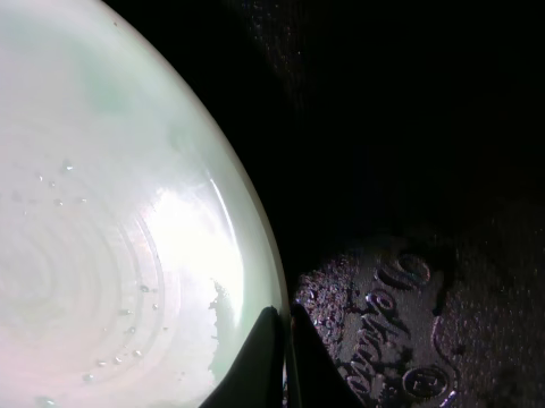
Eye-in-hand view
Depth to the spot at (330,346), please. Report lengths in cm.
About 11.8cm.
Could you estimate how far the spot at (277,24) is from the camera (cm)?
That's 8.8cm.
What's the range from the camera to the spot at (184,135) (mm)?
The camera is 99mm from the spot at (184,135).
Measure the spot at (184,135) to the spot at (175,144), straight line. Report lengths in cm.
Close to 0.4cm.
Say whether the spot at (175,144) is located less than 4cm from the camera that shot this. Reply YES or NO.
NO
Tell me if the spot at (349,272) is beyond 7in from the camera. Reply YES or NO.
NO
